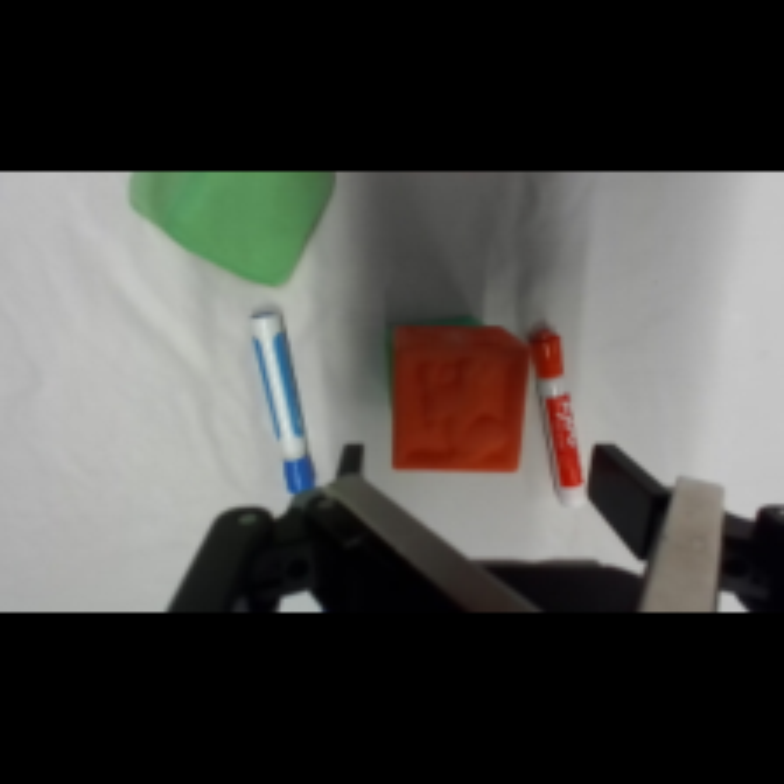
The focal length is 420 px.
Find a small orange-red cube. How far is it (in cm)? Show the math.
Location: (460, 390)
Opposite edges: (393, 399), (523, 399)
Apparent size = 523 − 393 = 130 px
Physical size ≈ 5.3 cm
Depth = focal length × physical size / apparent size = 420 × 5.3 / 130 = 17.1 cm
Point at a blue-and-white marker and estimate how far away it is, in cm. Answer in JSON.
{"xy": [271, 337], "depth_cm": 25.1}
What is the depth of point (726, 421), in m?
0.279
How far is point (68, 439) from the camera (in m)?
0.286
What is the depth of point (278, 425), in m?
0.266
